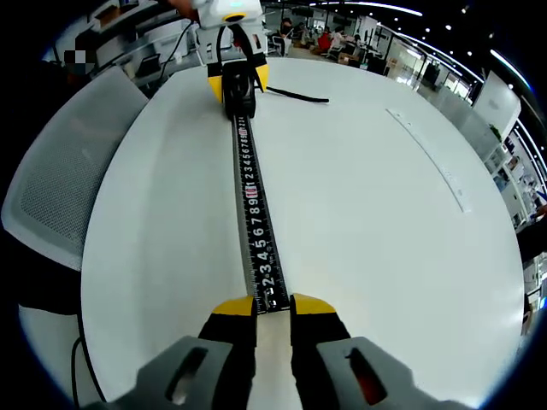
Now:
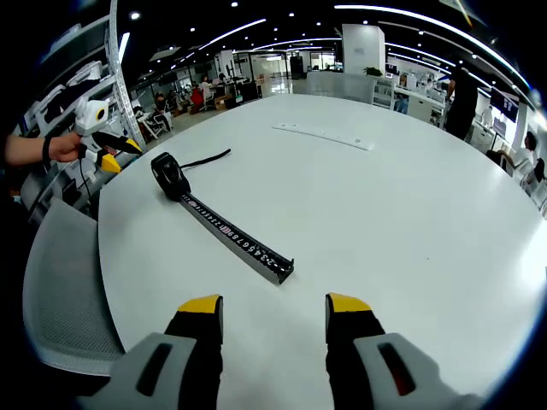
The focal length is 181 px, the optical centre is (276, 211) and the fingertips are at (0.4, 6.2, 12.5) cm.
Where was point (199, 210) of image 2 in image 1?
[243, 145]
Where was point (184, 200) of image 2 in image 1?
[237, 123]
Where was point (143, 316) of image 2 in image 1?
[116, 229]
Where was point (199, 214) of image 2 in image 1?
[238, 150]
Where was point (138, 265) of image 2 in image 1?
[145, 169]
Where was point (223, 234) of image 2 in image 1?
[244, 196]
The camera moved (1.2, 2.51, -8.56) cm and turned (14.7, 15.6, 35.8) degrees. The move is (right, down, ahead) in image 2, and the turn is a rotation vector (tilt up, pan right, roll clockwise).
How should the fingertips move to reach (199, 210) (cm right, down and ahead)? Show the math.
In image 1: (243, 145)
Lens distortion: too large to triangulate
Estimated depth ~ 27.2 cm
Right of the camera ~ -12.4 cm
Down from the camera ~ -0.1 cm
From the fingertips = (right, down, depth) - fingertips = (-12.4, -0.1, 27.2) - (0.4, 6.2, 12.5) = (-12.8, -6.3, 14.7) cm
Would the fingertips close on that exact spot? no
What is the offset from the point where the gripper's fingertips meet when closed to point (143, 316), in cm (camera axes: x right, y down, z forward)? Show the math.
In image 1: (116, 229)
Lens distortion: too large to triangulate
Estimated depth ~ 15.8 cm
Right of the camera ~ -17.5 cm
Down from the camera ~ 13.8 cm
From the fingertips = (right, down, depth) - fingertips = (-17.5, 13.8, 15.8) - (0.4, 6.2, 12.5) = (-17.9, 7.6, 3.3) cm
Would the fingertips close on that exact spot? no
